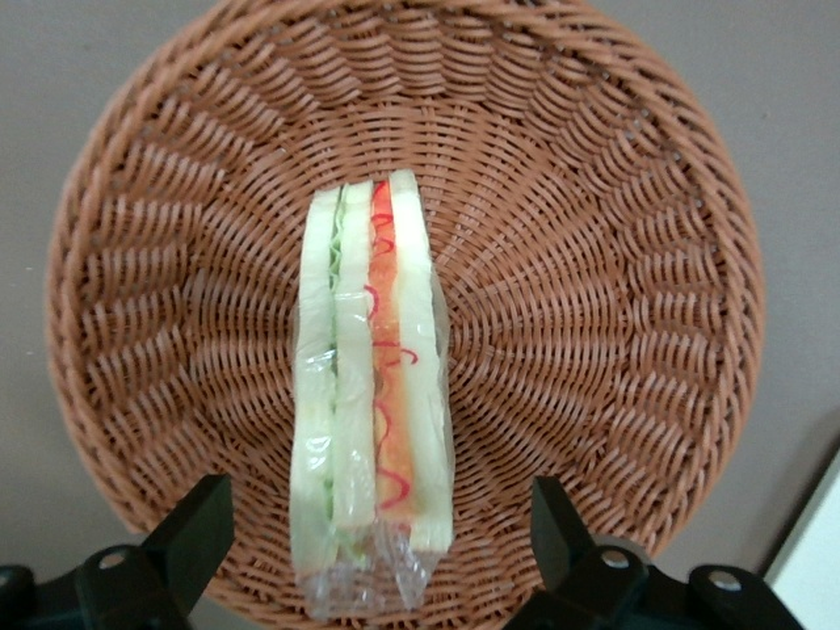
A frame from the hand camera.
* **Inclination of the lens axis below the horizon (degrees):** 79
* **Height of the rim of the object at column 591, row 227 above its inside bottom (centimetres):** 4.5
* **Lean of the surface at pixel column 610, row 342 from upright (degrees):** 86
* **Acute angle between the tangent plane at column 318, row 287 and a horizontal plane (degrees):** 40
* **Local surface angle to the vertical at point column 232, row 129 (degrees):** 28
